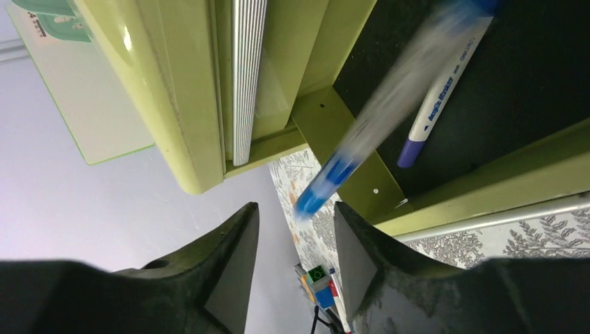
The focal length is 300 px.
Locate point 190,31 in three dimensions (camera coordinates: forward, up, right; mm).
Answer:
(95, 44, -34)

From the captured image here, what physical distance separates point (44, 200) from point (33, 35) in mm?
395

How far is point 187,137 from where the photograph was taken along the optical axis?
15.3 centimetres

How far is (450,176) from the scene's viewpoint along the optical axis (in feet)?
0.679

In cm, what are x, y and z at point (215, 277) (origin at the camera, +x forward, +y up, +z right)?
(7.5, -2.7, -2.1)

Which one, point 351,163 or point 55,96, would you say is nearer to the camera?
point 351,163

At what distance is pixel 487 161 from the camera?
17.9 centimetres

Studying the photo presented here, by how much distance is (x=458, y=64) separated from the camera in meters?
0.161

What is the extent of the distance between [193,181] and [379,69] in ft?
0.515

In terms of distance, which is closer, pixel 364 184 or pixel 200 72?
pixel 200 72

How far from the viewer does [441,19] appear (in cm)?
15.9

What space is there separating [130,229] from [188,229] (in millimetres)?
134

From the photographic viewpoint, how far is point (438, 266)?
69 mm

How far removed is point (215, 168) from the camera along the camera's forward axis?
214mm

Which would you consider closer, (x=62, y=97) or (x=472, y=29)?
(x=472, y=29)

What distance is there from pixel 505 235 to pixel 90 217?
2.592ft

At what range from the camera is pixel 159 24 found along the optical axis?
86mm

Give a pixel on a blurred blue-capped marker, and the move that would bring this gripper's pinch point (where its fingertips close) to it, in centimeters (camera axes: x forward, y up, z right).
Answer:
(376,133), offset (-0.8, 3.6, 3.8)
